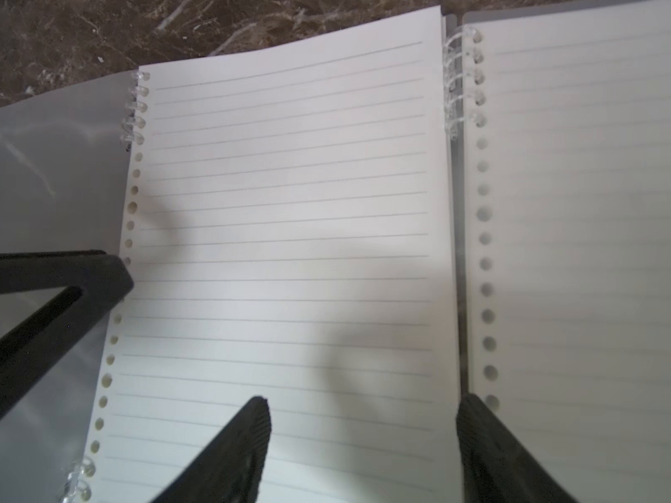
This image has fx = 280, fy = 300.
Forward gap along the gripper's pointing direction between gripper tips and the page near (617, 151)? In cm, please. Answer in a sentence. The forward distance from the fingertips along the gripper's axis to the page near (617, 151) is 5.1 cm.
Need to align with the page near (617, 151): what's my horizontal and vertical correction? In cm, please. Answer in a sentence. In the wrist camera view, aligning the jaws with the page near (617, 151) takes a move of 9.8 cm right and 7.1 cm up.
